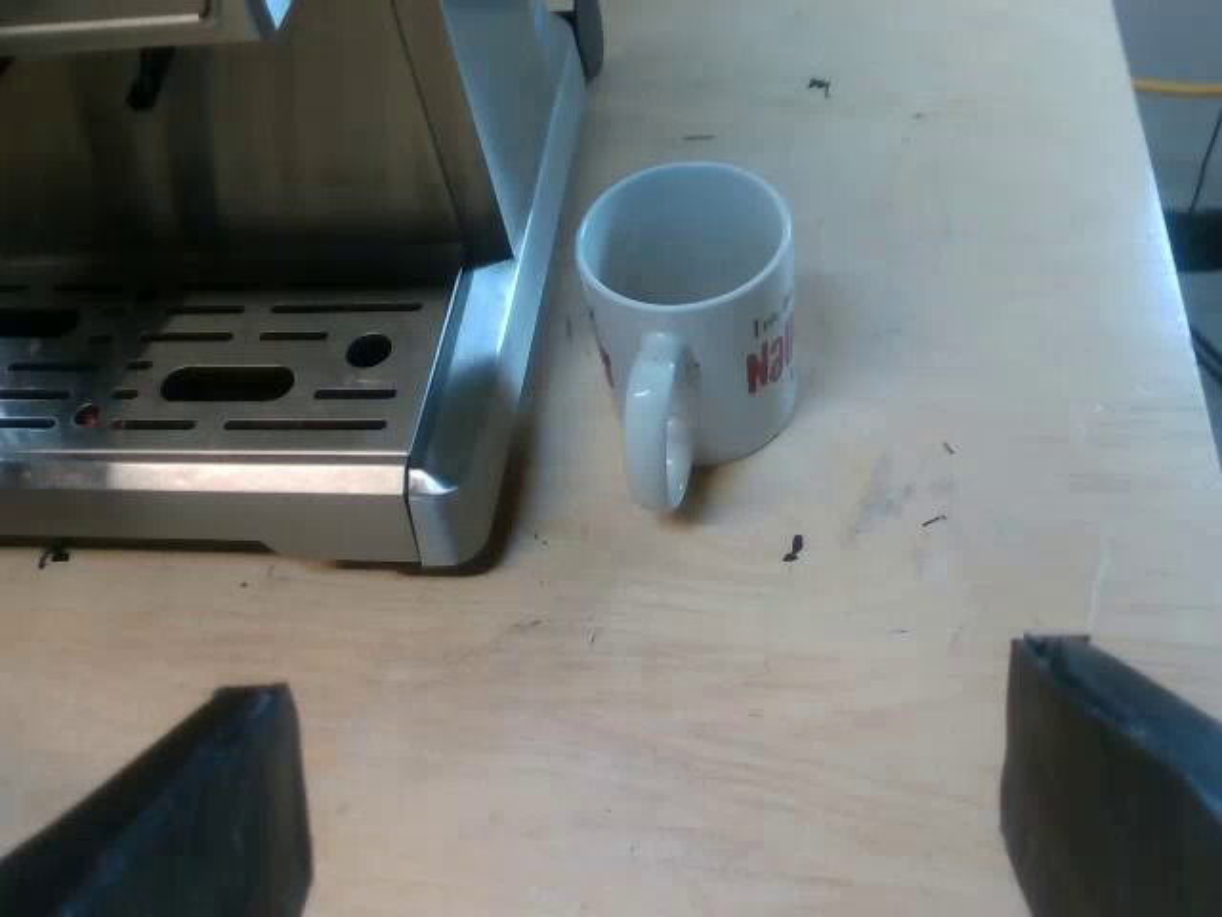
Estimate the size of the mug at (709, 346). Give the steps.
Real size: about 12.1 cm
Opposite edges: (664, 165), (738, 458)
Apparent size = sqrt((738 - 664)^2 + (458 - 165)^2) = 302 px
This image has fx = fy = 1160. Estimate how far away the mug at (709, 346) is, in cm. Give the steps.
Depth = focal length * real size / apparent size = 1160 * 12.1 / 302 = 46.5 cm
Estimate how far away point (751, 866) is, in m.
0.390
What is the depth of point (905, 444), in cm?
48.3
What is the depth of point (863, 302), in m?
0.534
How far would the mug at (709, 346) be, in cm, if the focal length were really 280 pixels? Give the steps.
Depth = focal length * real size / apparent size = 280 * 12.1 / 302 = 11.2 cm
